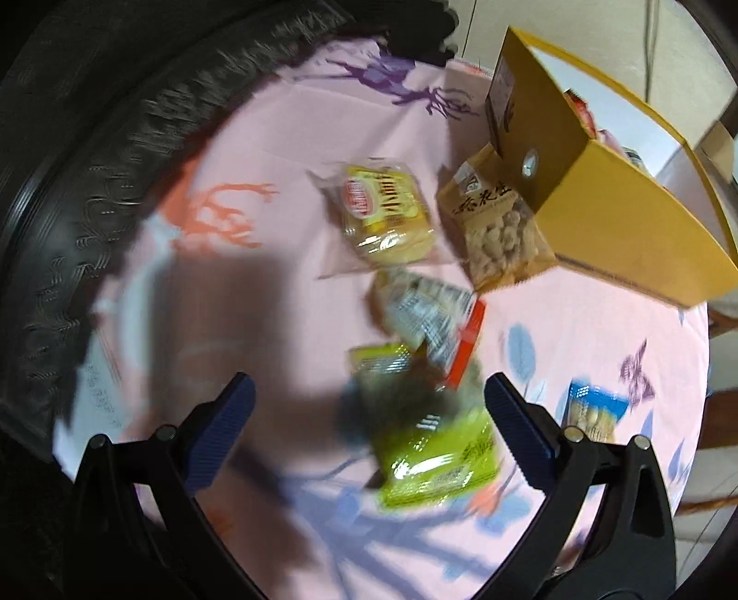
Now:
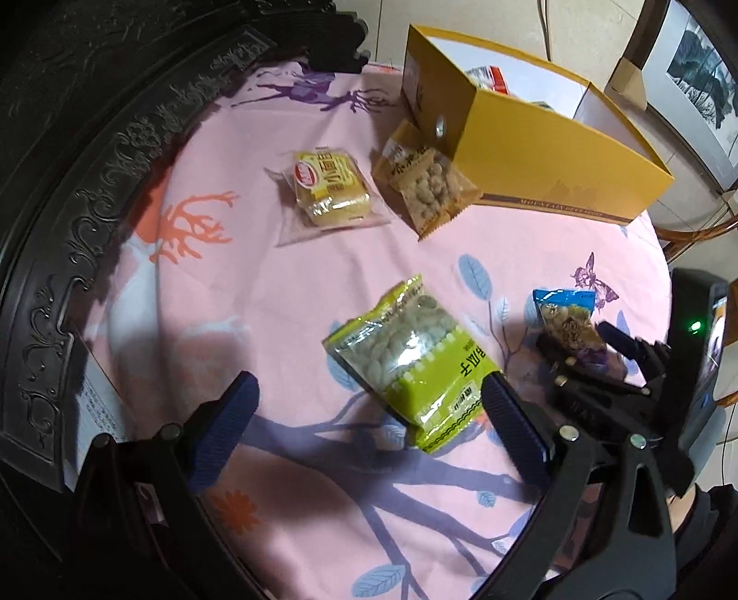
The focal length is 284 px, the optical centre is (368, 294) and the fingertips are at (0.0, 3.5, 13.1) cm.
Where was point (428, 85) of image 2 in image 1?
[522, 106]
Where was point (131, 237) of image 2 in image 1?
[154, 215]
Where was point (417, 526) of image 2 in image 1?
[381, 583]
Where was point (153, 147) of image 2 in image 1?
[188, 120]
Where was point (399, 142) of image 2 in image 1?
[476, 169]
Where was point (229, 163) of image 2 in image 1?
[275, 148]
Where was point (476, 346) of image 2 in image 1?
[491, 434]
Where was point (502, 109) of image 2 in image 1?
[608, 169]
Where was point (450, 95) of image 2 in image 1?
[551, 132]
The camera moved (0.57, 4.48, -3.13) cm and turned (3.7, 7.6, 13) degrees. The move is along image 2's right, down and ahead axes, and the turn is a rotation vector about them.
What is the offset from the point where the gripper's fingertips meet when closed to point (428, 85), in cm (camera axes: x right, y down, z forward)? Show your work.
In image 1: (522, 106)
Lens distortion: noticeable, but triangulation still works here
Corrected for the turn = (522, 106) rotated by (-3.7, -7.6, -13) degrees = (432, 117)
Shift in y = 117 − 85 = 32 px
Pixels from centre = 117 − 294 = -177 px
Depth = (focal length × move down − pixels from centre × move ahead) ÷ shift = (284 × 4.48 − (-177) × (-3.13)) ÷ 32 = (1272.32 − 554.01) ÷ 32 = 718.31 ÷ 32 = 22.4 cm
Right of the camera ≈ 6.1 cm
Down from the camera ≈ -21.0 cm
Offset = (right, down, depth) − fingertips = (6.1, -21.0, 22.4) − (0.0, 3.5, 13.1) = (6.1, -24.5, 9.3) cm
Between the fingers? no
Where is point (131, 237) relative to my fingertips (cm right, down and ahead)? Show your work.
In image 1: (154, 215)
Lens distortion: too large to triangulate
Estimated depth ≈ 20.6 cm
Right of the camera ≈ -23.7 cm
Down from the camera ≈ -5.6 cm
Offset = (right, down, depth) − fingertips = (-23.7, -5.6, 20.6) − (0.0, 3.5, 13.1) = (-23.7, -9.1, 7.5) cm
Between the fingers? no
